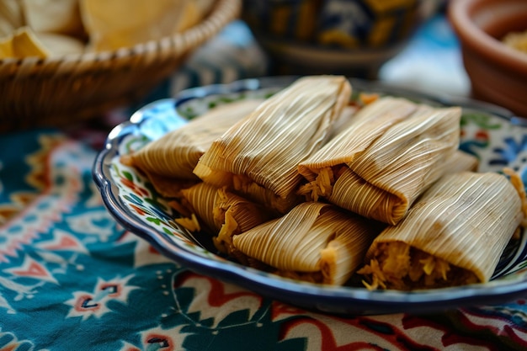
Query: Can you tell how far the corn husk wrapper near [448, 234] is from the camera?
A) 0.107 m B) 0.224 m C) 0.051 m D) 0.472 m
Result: D)
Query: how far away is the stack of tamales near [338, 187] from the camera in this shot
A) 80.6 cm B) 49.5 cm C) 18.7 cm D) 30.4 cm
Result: B)
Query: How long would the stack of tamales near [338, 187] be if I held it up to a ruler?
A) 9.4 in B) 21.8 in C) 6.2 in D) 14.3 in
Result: A)
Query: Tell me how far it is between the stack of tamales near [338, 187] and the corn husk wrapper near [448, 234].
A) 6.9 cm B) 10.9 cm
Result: A)
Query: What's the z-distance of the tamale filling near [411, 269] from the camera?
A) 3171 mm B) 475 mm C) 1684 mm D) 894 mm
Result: B)
